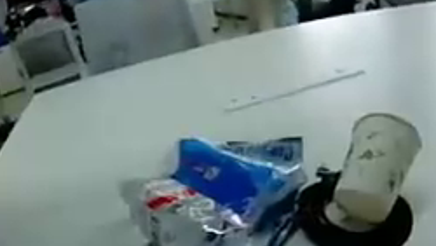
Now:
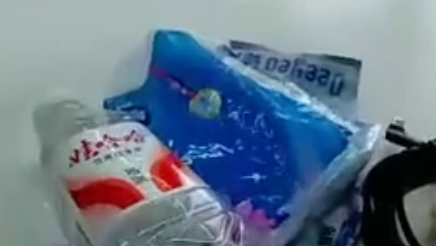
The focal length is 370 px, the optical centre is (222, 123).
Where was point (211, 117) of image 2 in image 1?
[214, 179]
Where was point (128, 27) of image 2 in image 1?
[159, 139]
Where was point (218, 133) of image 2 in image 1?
[218, 186]
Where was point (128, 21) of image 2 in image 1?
[158, 136]
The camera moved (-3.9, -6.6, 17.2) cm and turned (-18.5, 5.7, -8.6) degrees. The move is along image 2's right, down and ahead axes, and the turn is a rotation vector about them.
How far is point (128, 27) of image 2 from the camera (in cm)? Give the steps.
In image 1: (159, 139)
Lens distortion: too large to triangulate
Depth ~ 34.4 cm
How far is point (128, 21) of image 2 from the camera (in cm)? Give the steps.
In image 1: (158, 136)
Lens distortion: too large to triangulate
Depth ~ 35.4 cm
